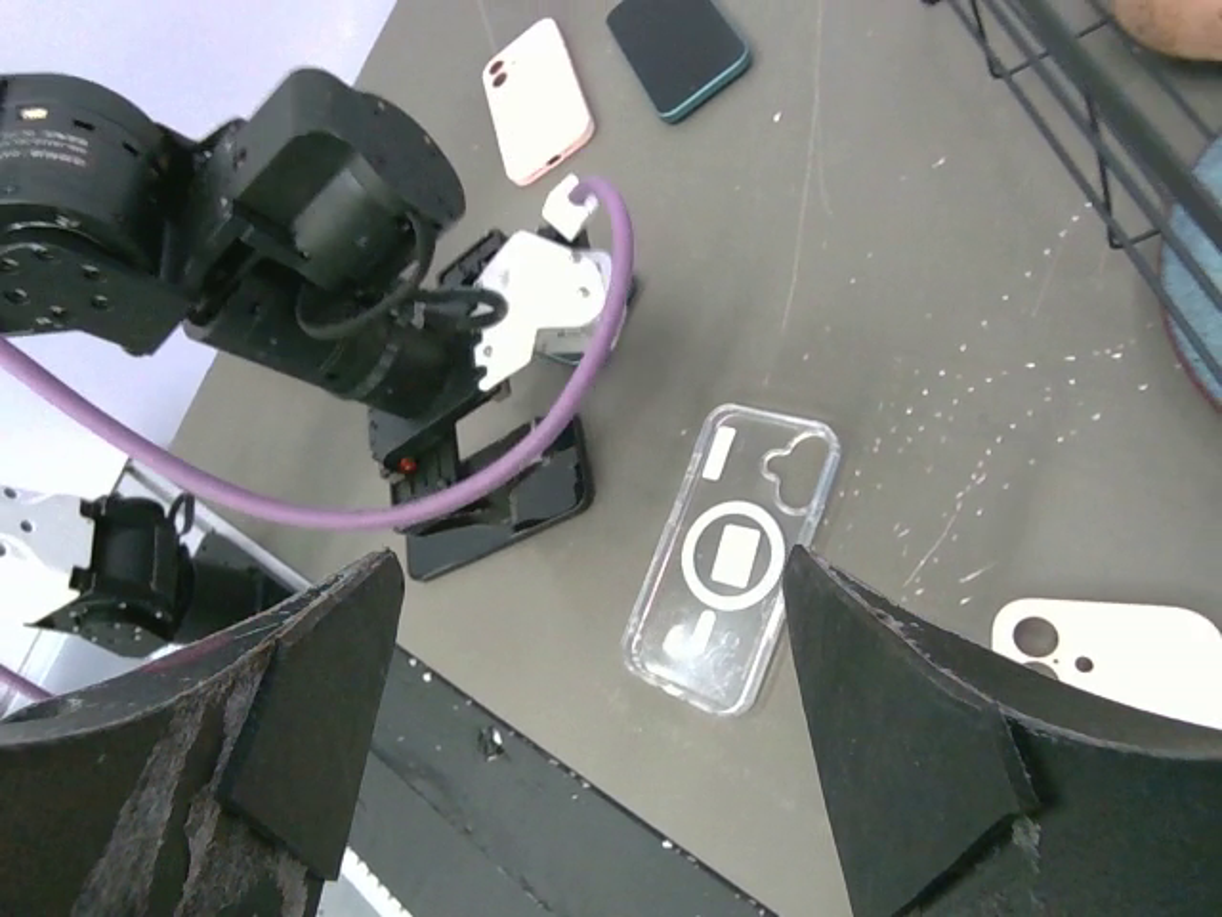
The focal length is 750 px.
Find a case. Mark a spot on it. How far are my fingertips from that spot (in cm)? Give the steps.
Where the fingertips would meet: pixel (592, 566), depth ≈ 14.9 cm
Case: pixel (707, 621), depth ≈ 38.1 cm
Ahead = object depth - fingertip depth = 38.1 - 14.9 = 23.2 cm
Right of the fingertips ≈ 5.3 cm
Down from the fingertips ≈ 6.0 cm
Distance = √(ahead² + right² + down²) = √(23.2² + 5.3² + 6.0²) = 24.5 cm
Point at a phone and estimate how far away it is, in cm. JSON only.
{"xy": [537, 104], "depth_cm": 58.2}
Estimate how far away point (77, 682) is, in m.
0.69
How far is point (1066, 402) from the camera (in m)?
0.33
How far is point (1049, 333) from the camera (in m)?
0.34
